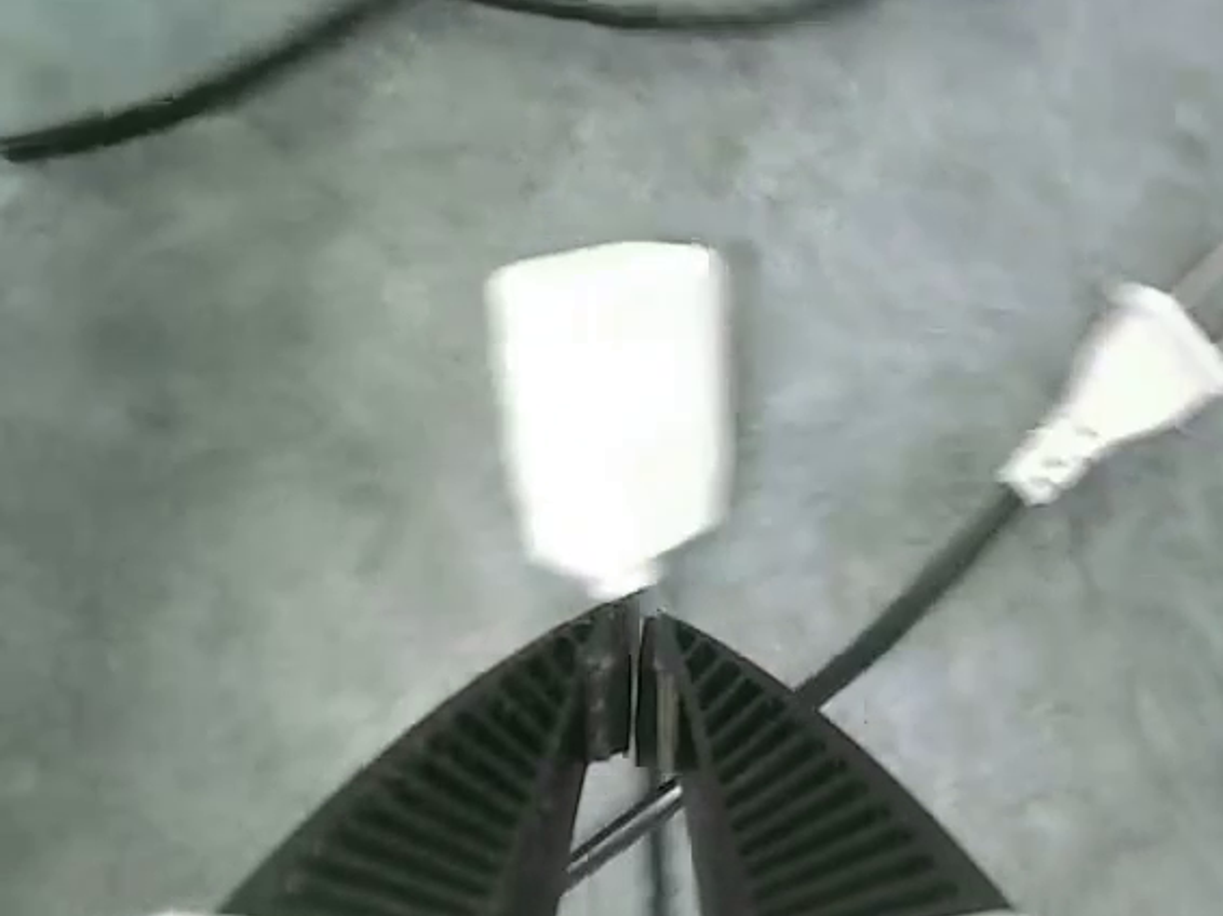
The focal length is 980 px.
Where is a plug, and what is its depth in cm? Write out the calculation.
Location: (1150, 368)
Edge pixels: (1102, 323), (1164, 429)
Size in the image = √((1164 − 1102)² + (429 − 323)²) = 123 px
Real size ≈ 2.4 cm
Depth = focal length × real size / size in the image = 980 × 2.4 / 123 = 19.1 cm
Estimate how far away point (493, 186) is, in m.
0.181
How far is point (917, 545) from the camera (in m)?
0.201
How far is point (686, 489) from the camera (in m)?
0.184
